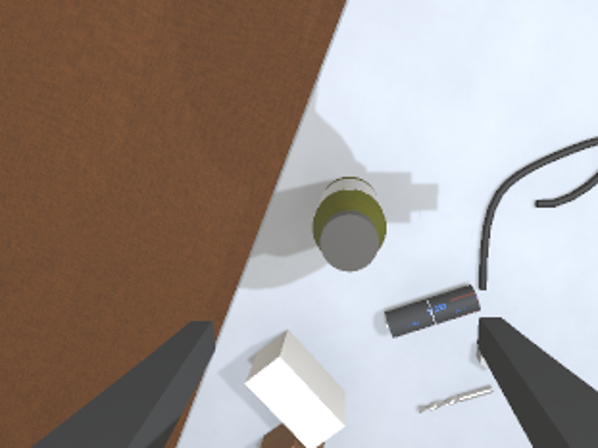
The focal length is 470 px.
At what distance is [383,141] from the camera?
1.108 feet

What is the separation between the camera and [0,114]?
53.57 inches

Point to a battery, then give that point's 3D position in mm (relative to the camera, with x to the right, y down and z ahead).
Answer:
(433,310), at (102, 65, 339)

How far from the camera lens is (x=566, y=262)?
340 mm

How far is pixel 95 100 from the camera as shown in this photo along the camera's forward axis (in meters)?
1.325

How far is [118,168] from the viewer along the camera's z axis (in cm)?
135.6

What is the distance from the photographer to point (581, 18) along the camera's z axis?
0.305 m

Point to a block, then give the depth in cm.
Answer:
(299, 391), 33.6 cm

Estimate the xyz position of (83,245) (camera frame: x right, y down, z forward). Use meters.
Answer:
(-0.602, 0.062, 1.415)

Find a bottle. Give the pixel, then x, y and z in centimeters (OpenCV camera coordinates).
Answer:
[348, 227], at (2.6, 0.2, 23.5)

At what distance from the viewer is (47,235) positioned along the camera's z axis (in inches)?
55.91

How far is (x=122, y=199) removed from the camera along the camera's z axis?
54.08 inches

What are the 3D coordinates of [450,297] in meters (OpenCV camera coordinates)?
(0.115, 0.055, 0.340)
